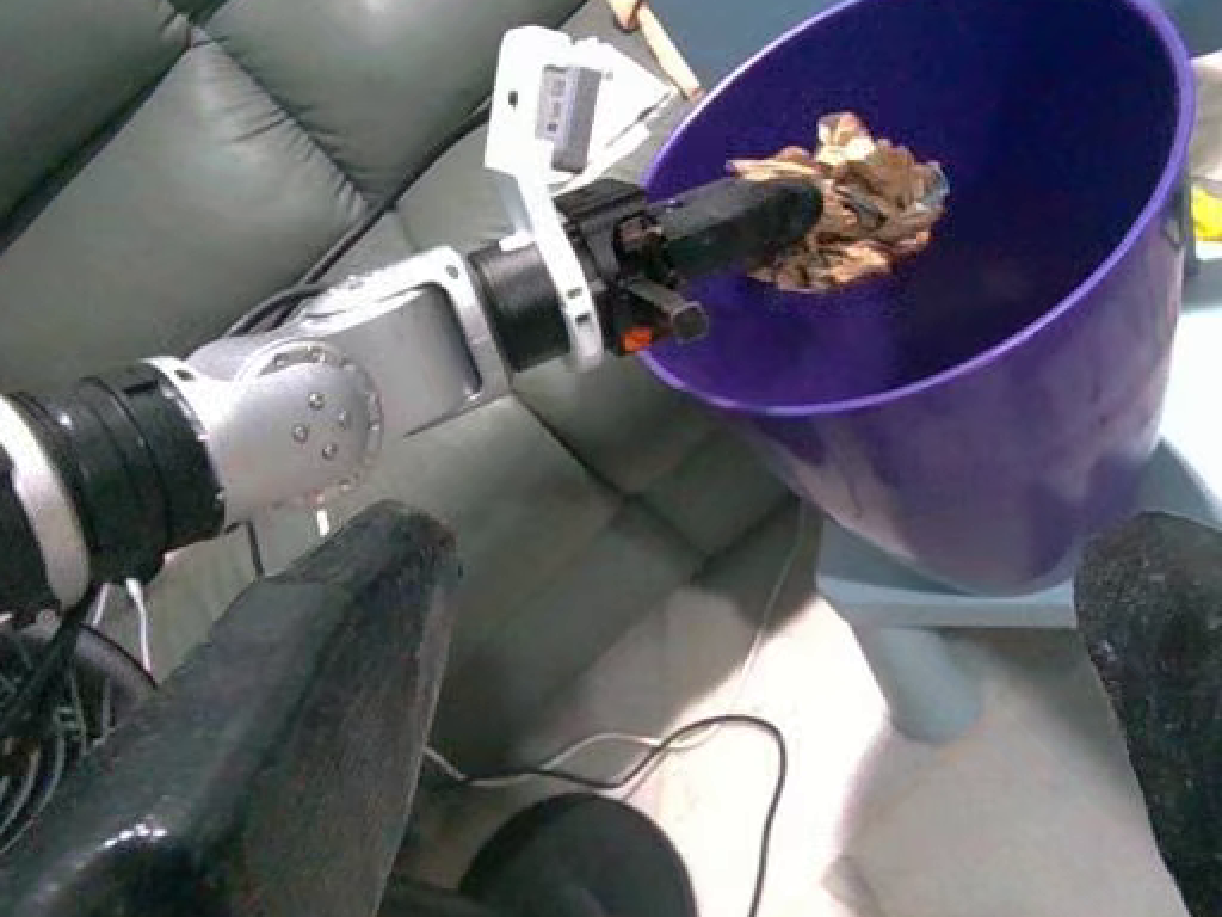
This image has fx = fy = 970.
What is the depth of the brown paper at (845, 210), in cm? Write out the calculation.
True size ≈ 7.1 cm
Edges: (825, 118), (861, 281)
Size in the image = √((861 − 825)² + (281 − 118)²) = 167 px
Depth = focal length × true size / size in the image = 970 × 7.1 / 167 = 41.2 cm
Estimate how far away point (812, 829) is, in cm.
90.9
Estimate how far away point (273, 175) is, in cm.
106.7
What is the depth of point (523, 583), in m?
0.89
